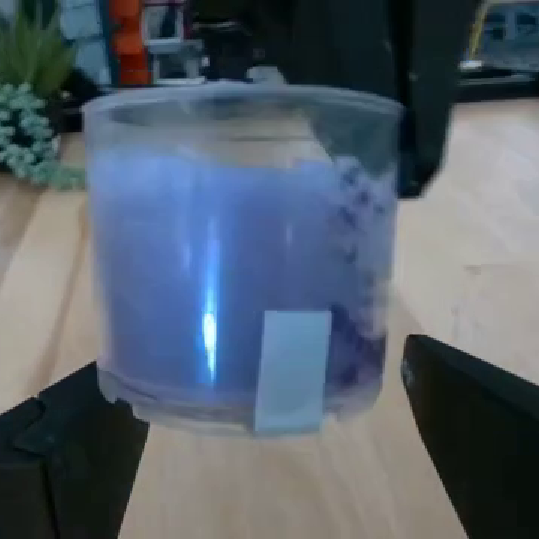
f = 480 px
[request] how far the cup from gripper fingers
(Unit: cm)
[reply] 5.0 cm
